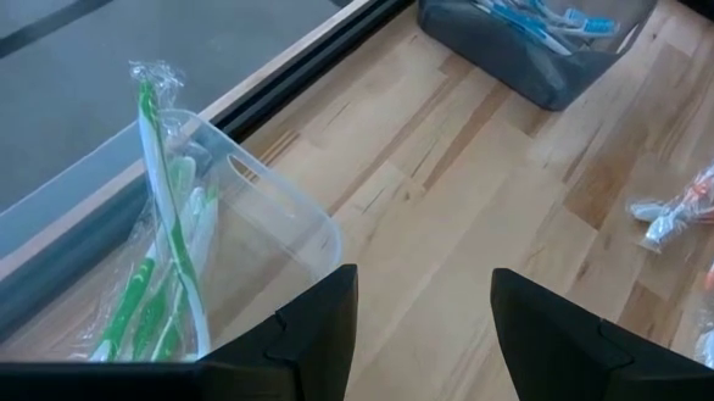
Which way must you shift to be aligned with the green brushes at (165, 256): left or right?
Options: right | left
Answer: left
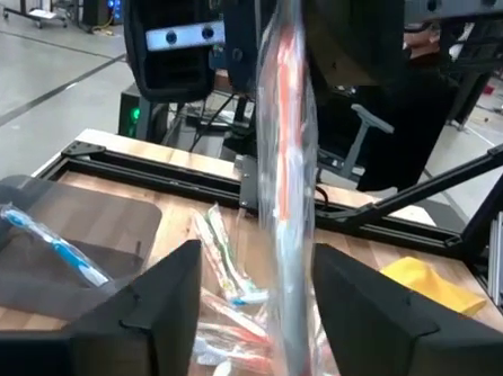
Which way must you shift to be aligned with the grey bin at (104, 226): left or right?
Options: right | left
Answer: left
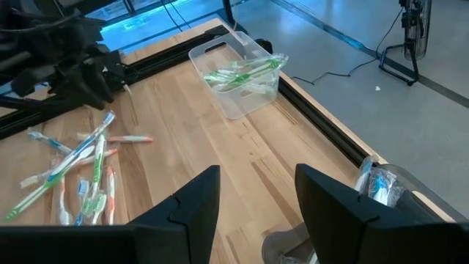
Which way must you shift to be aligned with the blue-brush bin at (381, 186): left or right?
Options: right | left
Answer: right
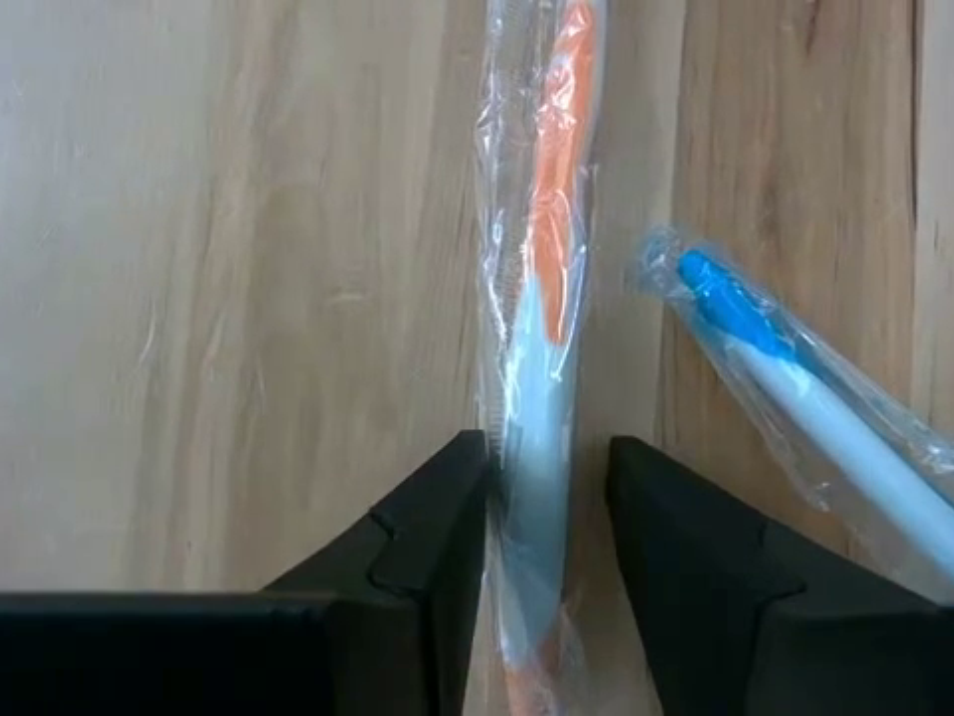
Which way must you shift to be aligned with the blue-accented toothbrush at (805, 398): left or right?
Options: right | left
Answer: right
